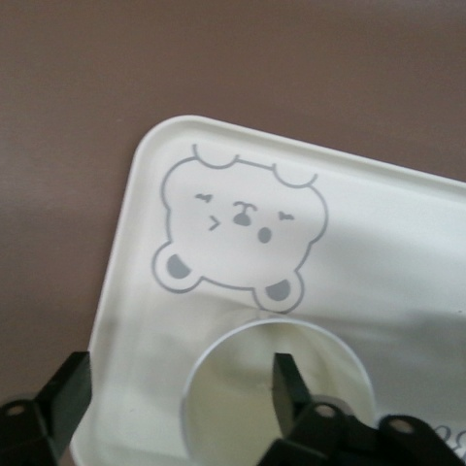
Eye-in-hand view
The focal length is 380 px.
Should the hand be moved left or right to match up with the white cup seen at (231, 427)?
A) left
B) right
B) right
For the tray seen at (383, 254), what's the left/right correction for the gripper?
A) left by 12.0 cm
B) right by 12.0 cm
B) right by 12.0 cm
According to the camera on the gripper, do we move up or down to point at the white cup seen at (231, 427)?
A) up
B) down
B) down
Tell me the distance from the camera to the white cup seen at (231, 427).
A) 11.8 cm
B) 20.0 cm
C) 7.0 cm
B) 20.0 cm
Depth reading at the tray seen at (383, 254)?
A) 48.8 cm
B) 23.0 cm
B) 23.0 cm
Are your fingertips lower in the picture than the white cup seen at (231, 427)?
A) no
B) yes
A) no
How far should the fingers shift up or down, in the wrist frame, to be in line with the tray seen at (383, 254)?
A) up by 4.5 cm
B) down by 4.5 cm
A) up by 4.5 cm
